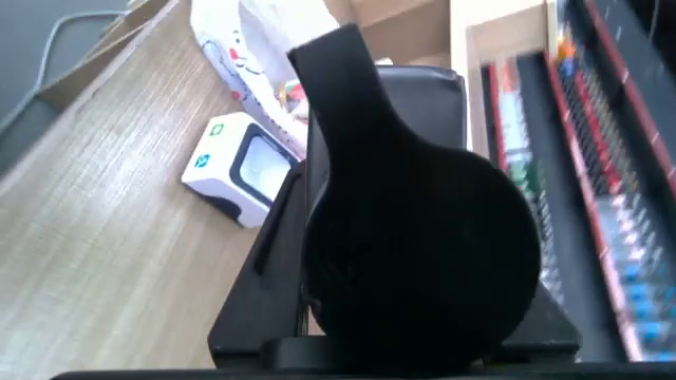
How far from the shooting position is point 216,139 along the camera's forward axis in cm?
38.1

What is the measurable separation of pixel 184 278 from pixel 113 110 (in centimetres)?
17.8

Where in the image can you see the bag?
[254,53]

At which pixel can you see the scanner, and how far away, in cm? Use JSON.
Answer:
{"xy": [238, 168], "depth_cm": 36.5}

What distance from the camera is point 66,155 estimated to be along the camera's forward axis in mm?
278

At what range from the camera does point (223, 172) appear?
0.350 meters

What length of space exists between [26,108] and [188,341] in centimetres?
84.7

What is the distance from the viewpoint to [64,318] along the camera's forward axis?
262 millimetres

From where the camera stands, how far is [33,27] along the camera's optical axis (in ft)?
2.849

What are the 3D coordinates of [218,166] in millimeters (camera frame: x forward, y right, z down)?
(353, -123, -22)

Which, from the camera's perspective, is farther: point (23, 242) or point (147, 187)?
point (147, 187)

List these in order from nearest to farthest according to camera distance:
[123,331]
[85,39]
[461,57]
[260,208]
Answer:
[123,331] < [260,208] < [461,57] < [85,39]

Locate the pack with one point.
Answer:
(433, 95)

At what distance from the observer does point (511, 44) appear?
0.864 m

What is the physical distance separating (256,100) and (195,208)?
0.149 meters

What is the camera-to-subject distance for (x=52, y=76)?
2.914 ft

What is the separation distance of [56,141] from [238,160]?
6.02 inches

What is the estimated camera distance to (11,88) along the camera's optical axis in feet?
2.657

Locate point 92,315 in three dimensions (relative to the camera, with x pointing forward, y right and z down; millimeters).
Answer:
(278, -202, 105)

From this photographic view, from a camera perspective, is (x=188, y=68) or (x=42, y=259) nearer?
(x=42, y=259)
